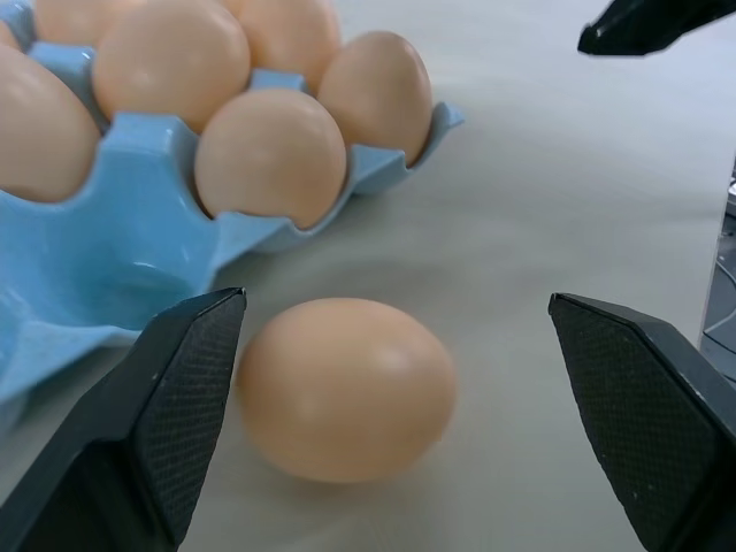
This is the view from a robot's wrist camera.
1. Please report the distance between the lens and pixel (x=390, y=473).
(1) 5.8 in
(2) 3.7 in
2
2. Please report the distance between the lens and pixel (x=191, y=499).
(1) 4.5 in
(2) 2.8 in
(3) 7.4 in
2
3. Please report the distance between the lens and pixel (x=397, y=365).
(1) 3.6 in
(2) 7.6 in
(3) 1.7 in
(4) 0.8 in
1
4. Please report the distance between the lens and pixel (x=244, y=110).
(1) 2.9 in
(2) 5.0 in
2
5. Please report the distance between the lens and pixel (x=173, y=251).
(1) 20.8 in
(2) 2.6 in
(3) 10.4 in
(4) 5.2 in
4
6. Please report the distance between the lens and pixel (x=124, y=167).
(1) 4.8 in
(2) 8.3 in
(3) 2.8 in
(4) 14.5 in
1
